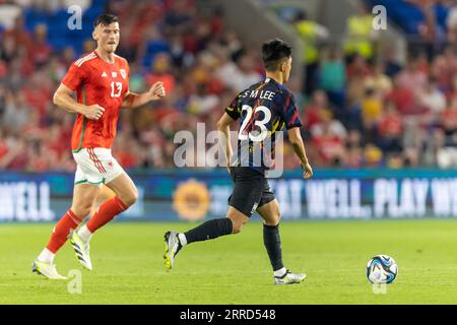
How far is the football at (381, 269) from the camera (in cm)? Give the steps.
Endpoints: (366, 269), (398, 269)
Physical span ~ 30.2 cm
Span in the image = 398 - 366 = 32 px
Focal length ~ 1110 px
Distance = focal length * physical span / span in the image = 1110 * 30.2 / 32 = 1047.6 cm
